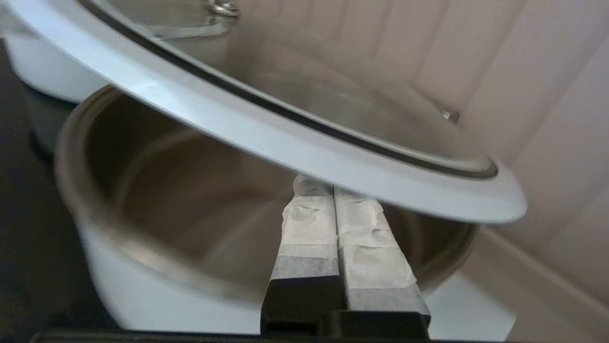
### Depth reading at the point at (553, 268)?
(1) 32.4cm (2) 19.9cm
(1) 32.4cm

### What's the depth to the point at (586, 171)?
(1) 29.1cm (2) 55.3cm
(1) 29.1cm

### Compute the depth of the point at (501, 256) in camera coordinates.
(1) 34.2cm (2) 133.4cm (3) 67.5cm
(1) 34.2cm

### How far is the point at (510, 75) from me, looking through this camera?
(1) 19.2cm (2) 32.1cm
(2) 32.1cm

